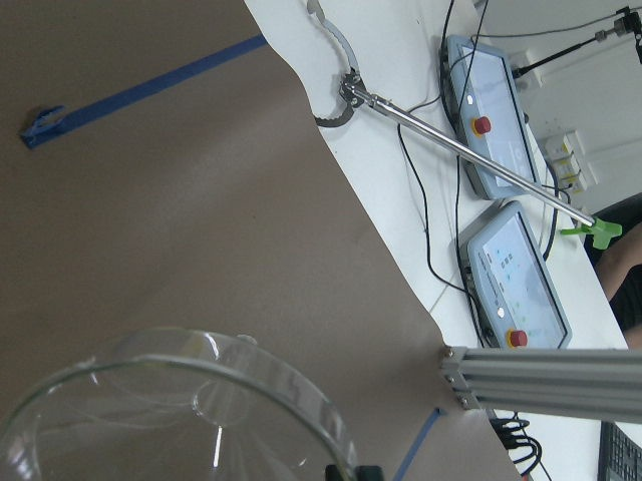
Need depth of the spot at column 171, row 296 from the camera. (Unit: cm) About 34.0 cm.
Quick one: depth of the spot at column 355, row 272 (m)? About 0.457 m.
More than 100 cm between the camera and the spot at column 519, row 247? No.
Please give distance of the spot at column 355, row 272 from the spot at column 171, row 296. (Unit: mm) About 185 mm.
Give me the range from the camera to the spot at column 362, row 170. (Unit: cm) About 62.3 cm.
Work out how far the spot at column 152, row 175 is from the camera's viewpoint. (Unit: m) About 0.347 m.
